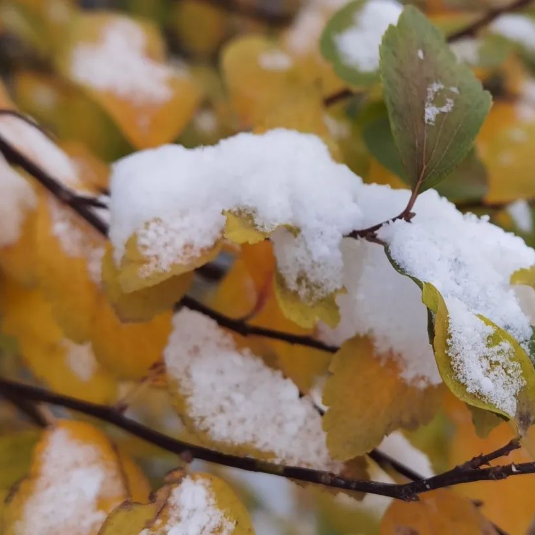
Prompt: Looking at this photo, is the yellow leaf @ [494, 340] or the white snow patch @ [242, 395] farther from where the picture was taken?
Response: the white snow patch

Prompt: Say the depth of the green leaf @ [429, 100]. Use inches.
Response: 6.9 inches

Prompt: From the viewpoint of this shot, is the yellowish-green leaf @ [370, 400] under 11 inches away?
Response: yes

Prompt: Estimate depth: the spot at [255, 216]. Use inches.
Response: 6.9 inches

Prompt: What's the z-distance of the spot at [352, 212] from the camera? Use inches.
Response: 7.2 inches

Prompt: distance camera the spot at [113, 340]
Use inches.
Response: 8.1 inches

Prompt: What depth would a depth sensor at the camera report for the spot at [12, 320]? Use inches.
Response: 9.5 inches

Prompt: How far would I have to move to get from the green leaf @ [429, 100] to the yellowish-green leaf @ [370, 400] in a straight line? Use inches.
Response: 2.4 inches

